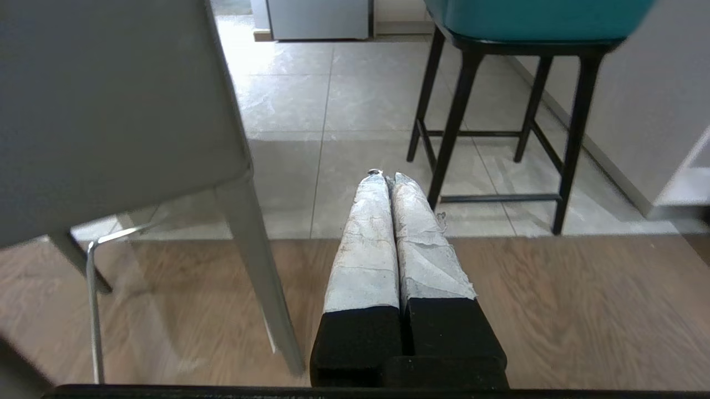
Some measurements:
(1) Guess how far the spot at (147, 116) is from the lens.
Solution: The spot at (147, 116) sits 32.8 centimeters from the camera.
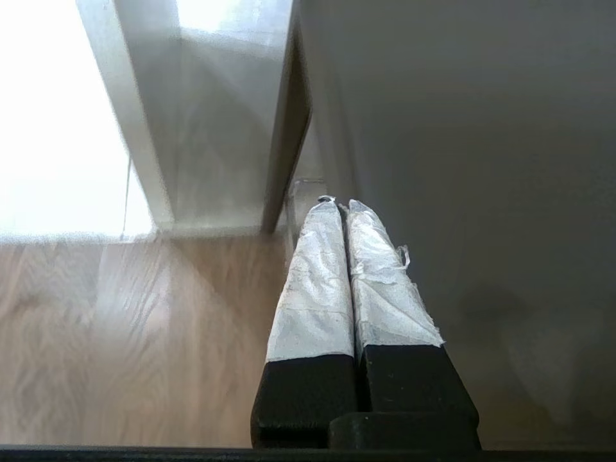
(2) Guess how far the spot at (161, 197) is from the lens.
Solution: The spot at (161, 197) sits 75.5 centimeters from the camera.
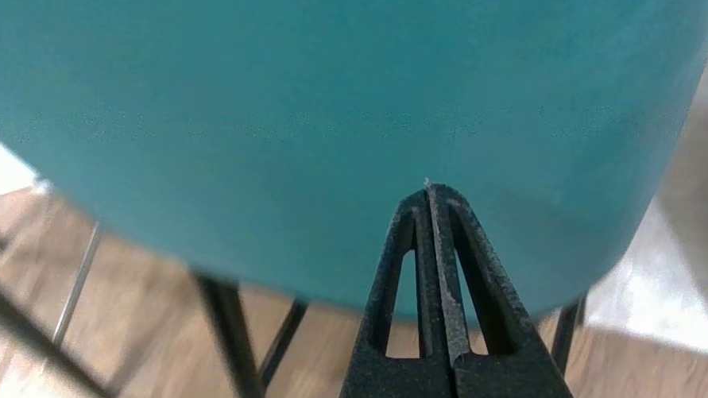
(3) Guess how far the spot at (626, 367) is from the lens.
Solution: The spot at (626, 367) sits 76.5 centimeters from the camera.
